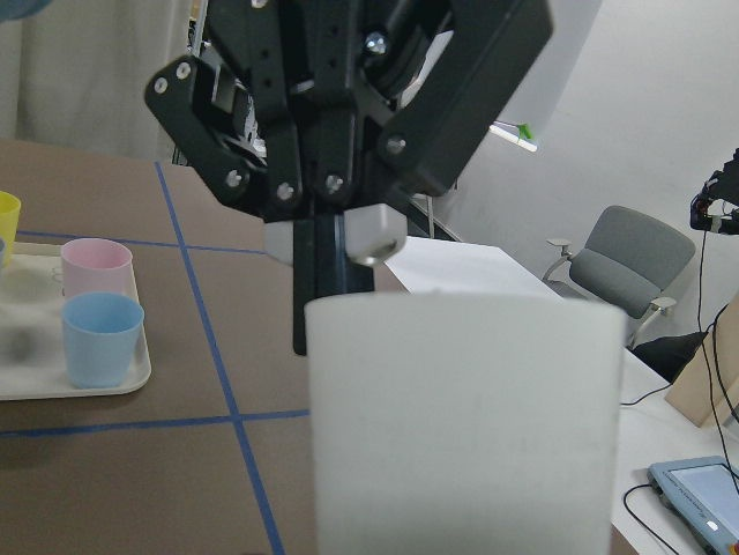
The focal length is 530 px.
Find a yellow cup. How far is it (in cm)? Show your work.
Pixel: (8, 202)
Edges: (10, 194), (10, 259)
Span in the image = 259 − 194 = 65 px
Physical span ≈ 8.5 cm
Depth = focal length × physical span ÷ span in the image = 530 × 8.5 ÷ 65 = 69.3 cm
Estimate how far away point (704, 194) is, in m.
1.203
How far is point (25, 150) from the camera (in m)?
1.027
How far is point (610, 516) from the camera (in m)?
0.124
